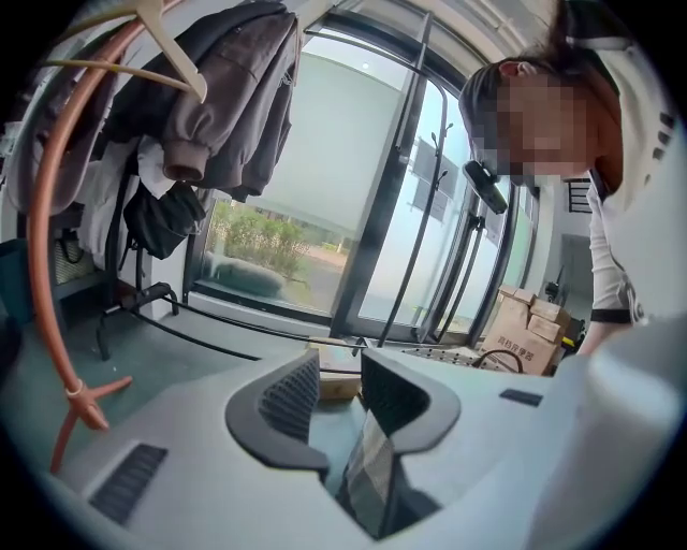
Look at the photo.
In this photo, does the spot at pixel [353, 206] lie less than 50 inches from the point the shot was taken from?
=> Yes.
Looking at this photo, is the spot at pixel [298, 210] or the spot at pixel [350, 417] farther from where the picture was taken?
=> spot at pixel [298, 210]
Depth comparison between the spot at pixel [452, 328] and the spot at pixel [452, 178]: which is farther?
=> spot at pixel [452, 328]
